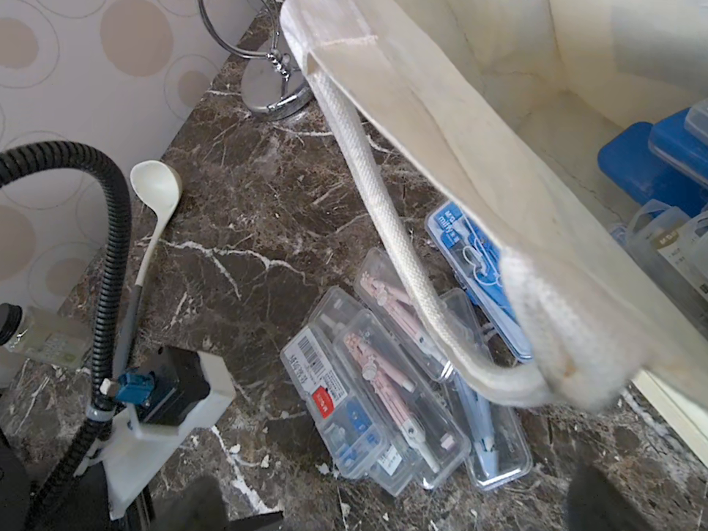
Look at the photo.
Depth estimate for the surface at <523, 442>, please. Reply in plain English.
It's roughly 34.7 cm from the lens.
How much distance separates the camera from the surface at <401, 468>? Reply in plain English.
Looks like 38.1 cm.
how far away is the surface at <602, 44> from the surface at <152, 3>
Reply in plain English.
~66.2 cm
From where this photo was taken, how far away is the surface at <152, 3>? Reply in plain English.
73.1 cm.
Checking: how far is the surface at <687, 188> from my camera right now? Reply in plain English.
Roughly 30.4 cm.
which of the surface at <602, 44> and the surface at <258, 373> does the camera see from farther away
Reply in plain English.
The surface at <258, 373> is the more distant one.
